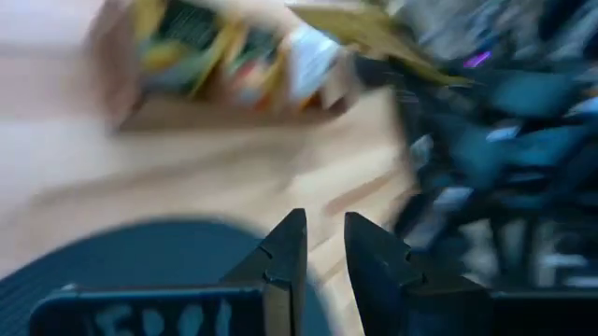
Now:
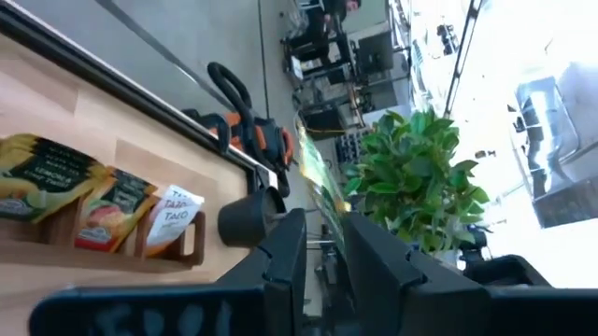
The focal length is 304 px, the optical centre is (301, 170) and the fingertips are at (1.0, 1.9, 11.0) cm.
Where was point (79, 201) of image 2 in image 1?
[223, 58]
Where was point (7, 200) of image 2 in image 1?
[164, 70]
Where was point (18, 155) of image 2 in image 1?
[150, 13]
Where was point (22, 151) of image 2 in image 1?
[152, 8]
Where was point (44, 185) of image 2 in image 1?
[188, 44]
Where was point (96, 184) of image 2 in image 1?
[232, 33]
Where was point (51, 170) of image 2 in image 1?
[187, 24]
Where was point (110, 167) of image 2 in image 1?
[235, 13]
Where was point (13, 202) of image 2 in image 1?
[170, 71]
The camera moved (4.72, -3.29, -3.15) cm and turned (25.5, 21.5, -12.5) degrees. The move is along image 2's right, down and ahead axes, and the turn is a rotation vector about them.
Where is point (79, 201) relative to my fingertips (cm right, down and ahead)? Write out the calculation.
Same point in image 1: (223, 58)
Lens distortion: small
Corrected for the turn = (223, 58) rotated by (-25.5, -21.5, 12.5) degrees = (109, 163)
Parallax in y = 163 - 201 = -38 px
Pixels from centre = 163 - 170 = -7 px
Depth = (focal length × move down - pixels from centre × move ahead) / parallax = (304 × (-3.29) - (-7) × (-3.15)) / (-38) = (-1000.16 - 22.05) / (-38) = -1022.21 / (-38) = 26.9 cm
Right of the camera ≈ -19.9 cm
Down from the camera ≈ 2.7 cm
From the fingertips = (right, down, depth) - fingertips = (-19.9, 2.7, 26.9) - (1.0, 1.9, 11.0) = (-20.9, 0.8, 15.9) cm
Is that point where the fingertips would close? no
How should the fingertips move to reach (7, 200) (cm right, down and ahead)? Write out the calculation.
Same point in image 1: (164, 70)
Lens distortion: small
Corrected for the turn = (164, 70) rotated by (-25.5, -21.5, 12.5) degrees = (26, 155)
Parallax in y = 155 - 200 = -45 px
Pixels from centre = 155 - 170 = -15 px
Depth = (focal length × move down - pixels from centre × move ahead) / parallax = (304 × (-3.29) - (-15) × (-3.15)) / (-45) = (-1000.16 - 47.25) / (-45) = -1047.41 / (-45) = 23.3 cm
Right of the camera ≈ -22.9 cm
Down from the camera ≈ 2.3 cm
From the fingertips = (right, down, depth) - fingertips = (-22.9, 2.3, 23.3) - (1.0, 1.9, 11.0) = (-23.9, 0.4, 12.3) cm
Is that point where the fingertips would close? no
